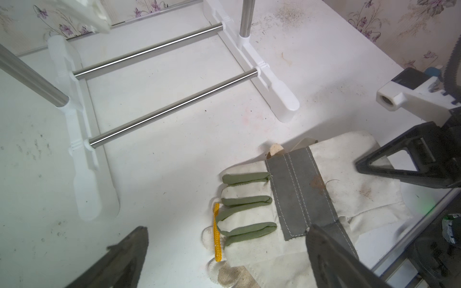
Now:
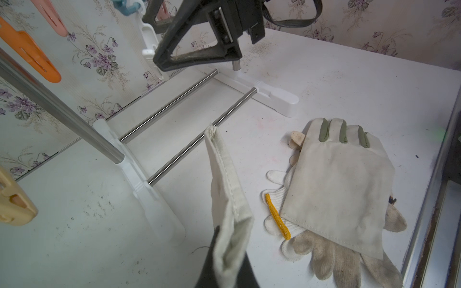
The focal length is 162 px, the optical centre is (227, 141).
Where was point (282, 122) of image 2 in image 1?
[270, 124]
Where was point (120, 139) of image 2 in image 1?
[77, 73]
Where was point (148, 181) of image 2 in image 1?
[91, 141]
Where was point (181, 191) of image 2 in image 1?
[130, 163]
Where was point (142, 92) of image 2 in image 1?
[128, 17]
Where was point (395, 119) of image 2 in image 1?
hidden
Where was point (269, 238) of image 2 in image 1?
[201, 250]
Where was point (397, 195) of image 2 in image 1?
hidden
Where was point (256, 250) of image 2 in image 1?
[183, 256]
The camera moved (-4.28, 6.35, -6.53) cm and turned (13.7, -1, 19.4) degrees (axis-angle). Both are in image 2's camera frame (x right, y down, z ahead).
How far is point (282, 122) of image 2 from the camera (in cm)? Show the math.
Match in image 1: (270, 124)
Lens distortion: small
Corrected for the turn = (270, 124) rotated by (-13.7, 1, -19.4) degrees = (271, 148)
Shift in y = 148 − 122 = 26 px
Pixels from centre = 148 − 141 = 7 px
Depth = (focal length × move down − pixels from centre × move ahead) ÷ shift = (162 × 6.35 − 7 × (-6.53)) ÷ 26 = (1028.7 − (-45.71)) ÷ 26 = 1074.41 ÷ 26 = 41.3 cm
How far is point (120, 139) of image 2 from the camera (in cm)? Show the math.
Match in image 1: (77, 73)
Lens distortion: small
Corrected for the turn = (77, 73) rotated by (-13.7, 1, -19.4) degrees = (80, 164)
Shift in x = 80 − 120 = -40 px
Pixels from centre = 80 − 227 = -147 px
Depth = (focal length × move right − pixels from centre × move ahead) ÷ shift = (162 × (-4.28) − (-147) × (-6.53)) ÷ (-40) = (-693.36 − 959.91) ÷ (-40) = -1653.27 ÷ (-40) = 41.3 cm
